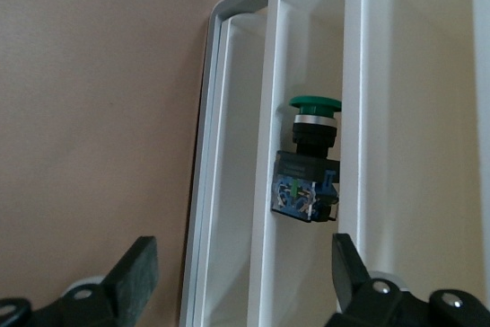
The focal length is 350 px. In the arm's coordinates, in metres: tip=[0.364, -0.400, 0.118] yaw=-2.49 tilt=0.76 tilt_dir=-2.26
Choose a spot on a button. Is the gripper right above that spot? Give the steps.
Button: at (308, 160)
Where the gripper would land: (138, 210)
Gap right in the picture ≈ 0.051 m
Gap up in the picture ≈ 0.038 m
Picture right, in the arm's axes = (cos(yaw), sin(yaw)) = (cos(-2.49), sin(-2.49)) = (-0.795, -0.606)
Picture up, in the arm's axes = (-sin(yaw), cos(yaw)) = (0.606, -0.795)
Move = gap right × picture right + gap up × picture up = 0.051 × (-0.795, -0.606) + 0.038 × (0.606, -0.795) = (-0.018, -0.061) m
Target = tip + move = (0.364, -0.400) + (-0.018, -0.061) = (0.346, -0.461) m
Length of the move = √((-0.018)² + (-0.061)²) = 0.064 m
Lined up (within 0.02 m)? 0.064 ≥ 0.02, so no
